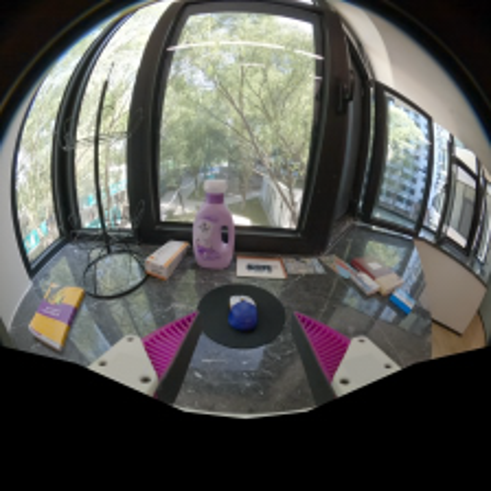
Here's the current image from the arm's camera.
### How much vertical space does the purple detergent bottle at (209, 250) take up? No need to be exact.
In this pose, the height of the purple detergent bottle at (209, 250) is 26 cm.

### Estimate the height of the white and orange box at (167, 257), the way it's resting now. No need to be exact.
The white and orange box at (167, 257) stands 6 cm high.

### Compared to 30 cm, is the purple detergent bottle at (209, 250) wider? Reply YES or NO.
NO

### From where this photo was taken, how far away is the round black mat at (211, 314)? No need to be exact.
The range from the camera to the round black mat at (211, 314) is 44 cm.

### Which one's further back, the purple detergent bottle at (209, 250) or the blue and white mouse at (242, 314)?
Ranking the purple detergent bottle at (209, 250) and the blue and white mouse at (242, 314) by depth, the farther comes out as the purple detergent bottle.

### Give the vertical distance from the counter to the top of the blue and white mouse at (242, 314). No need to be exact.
Measured up from the counter, the highest point of the blue and white mouse at (242, 314) is at 5 cm.

